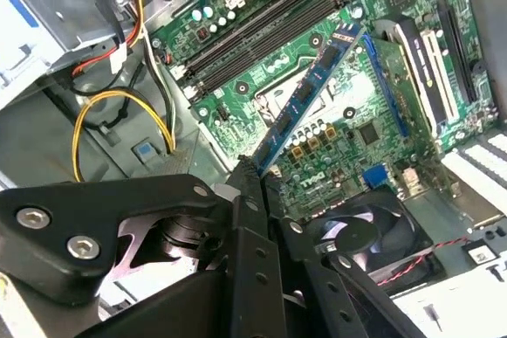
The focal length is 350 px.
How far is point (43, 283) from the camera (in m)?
0.069
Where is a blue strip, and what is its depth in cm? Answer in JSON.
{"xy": [29, 21], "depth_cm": 15.9}
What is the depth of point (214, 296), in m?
0.081
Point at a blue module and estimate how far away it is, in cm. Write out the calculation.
Position in the image: (346, 35)
Edges: (257, 164), (354, 24)
Apparent size = √((354 - 257)² + (164 - 24)²) = 170 px
Physical size ≈ 7.2 cm
Distance from the camera = focal length · physical size / apparent size = 350 · 7.2 / 170 = 14.8 cm
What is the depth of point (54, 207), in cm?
7.9
